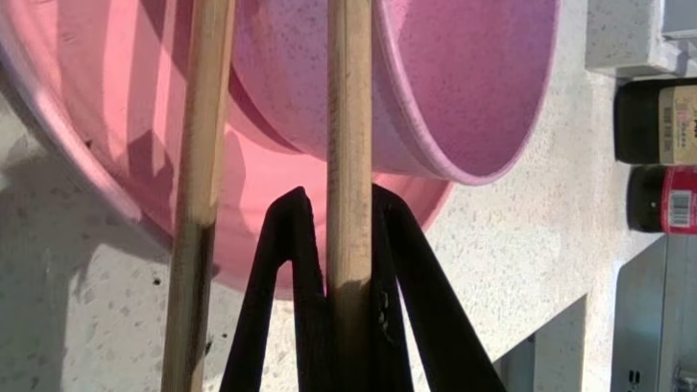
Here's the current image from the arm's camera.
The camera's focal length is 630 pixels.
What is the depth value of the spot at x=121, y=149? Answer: about 0.131 m
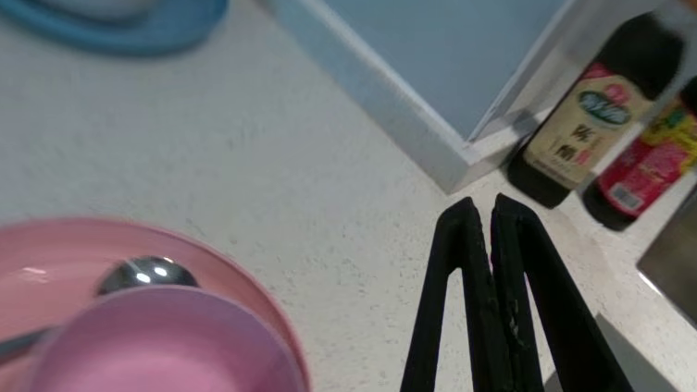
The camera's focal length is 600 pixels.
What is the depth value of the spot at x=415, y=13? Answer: about 0.502 m
